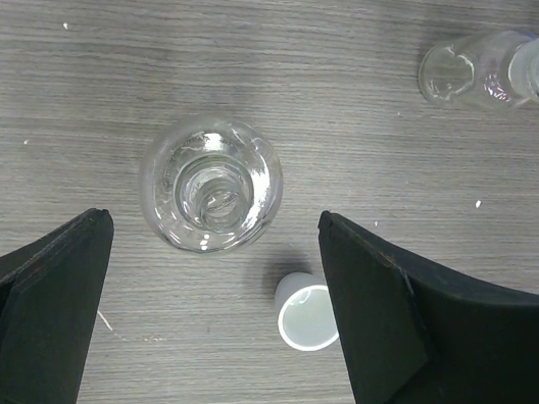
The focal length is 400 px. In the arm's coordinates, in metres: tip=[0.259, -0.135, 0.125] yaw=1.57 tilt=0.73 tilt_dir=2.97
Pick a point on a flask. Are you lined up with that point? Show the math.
Flask: pixel (211, 185)
Going straight down, the gripper lands at: (201, 192)
Gap right in the image ≈ 0.006 m
Gap up in the image ≈ 0.003 m
Image right, in the arm's axes = (cos(yaw), sin(yaw)) = (cos(1.57), sin(1.57)) = (0.001, 1.000)
Image up, in the arm's axes = (-sin(yaw), cos(yaw)) = (-1.000, 0.001)
Move = gap right · image right + gap up · image up = 0.006 · (0.001, 1.000) + 0.003 · (-1.000, 0.001) = (-0.003, 0.006) m
Target = tip + move = (0.259, -0.135) + (-0.003, 0.006) = (0.256, -0.129) m
Distance to move = √((-0.003)² + 0.006²) = 0.007 m
Lined up (within 0.02 m)? 0.007 < 0.02, so yes
